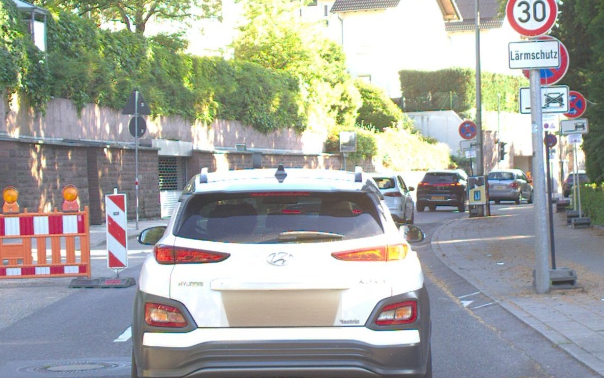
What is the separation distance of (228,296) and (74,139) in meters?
41.2

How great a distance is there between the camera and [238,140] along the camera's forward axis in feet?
232

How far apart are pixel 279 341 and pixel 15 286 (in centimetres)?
1655

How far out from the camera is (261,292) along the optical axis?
10.0 metres

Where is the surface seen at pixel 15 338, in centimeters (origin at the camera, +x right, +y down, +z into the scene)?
(-282, 146, 1780)

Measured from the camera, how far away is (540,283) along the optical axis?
2274cm

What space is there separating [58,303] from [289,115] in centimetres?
5604

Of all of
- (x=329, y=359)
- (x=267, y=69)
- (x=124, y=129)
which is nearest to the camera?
(x=329, y=359)

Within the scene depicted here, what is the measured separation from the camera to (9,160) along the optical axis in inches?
1709

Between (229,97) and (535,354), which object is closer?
(535,354)

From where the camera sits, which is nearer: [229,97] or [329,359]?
[329,359]

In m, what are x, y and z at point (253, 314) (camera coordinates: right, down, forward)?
(-0.27, 0.69, 10.02)

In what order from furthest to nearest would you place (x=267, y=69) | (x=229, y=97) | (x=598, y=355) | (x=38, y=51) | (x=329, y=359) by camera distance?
(x=267, y=69) > (x=229, y=97) > (x=38, y=51) > (x=598, y=355) > (x=329, y=359)

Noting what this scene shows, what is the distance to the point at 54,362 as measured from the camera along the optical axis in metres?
15.5

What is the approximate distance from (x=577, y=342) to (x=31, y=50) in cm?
3254

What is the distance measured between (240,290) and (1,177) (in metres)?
34.0

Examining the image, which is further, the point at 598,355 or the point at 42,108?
the point at 42,108

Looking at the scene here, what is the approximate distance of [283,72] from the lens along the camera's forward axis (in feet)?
255

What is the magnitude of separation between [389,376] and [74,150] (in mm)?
38843

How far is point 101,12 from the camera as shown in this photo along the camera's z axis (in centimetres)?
5949

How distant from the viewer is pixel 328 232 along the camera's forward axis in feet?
33.6

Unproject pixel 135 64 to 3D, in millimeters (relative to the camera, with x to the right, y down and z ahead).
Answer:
(-5386, -4012, 58681)

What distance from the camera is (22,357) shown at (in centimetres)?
1584
